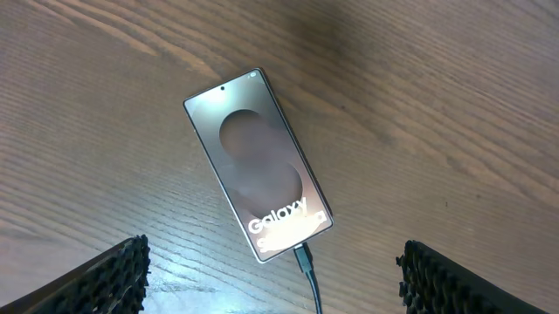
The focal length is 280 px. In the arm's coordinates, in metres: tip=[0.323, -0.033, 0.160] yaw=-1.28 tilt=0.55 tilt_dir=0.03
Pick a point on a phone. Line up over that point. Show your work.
Phone: pixel (278, 203)
Spot straight below the gripper: (251, 207)
Error right in the image ≈ 0.025 m
Error up in the image ≈ 0.004 m
Image right, in the arm's axes = (cos(yaw), sin(yaw)) = (cos(-1.28), sin(-1.28)) = (0.287, -0.958)
Image up, in the arm's axes = (-sin(yaw), cos(yaw)) = (0.958, 0.287)
Move = error right × image right + error up × image up = 0.025 × (0.287, -0.958) + 0.004 × (0.958, 0.287) = (0.011, -0.023) m
Target = tip + move = (0.323, -0.033) + (0.011, -0.023) = (0.334, -0.056) m
Length of the move = √(0.011² + (-0.023)²) = 0.025 m
Lined up to begin with (within 0.02 m)? 0.025 ≥ 0.02, so no
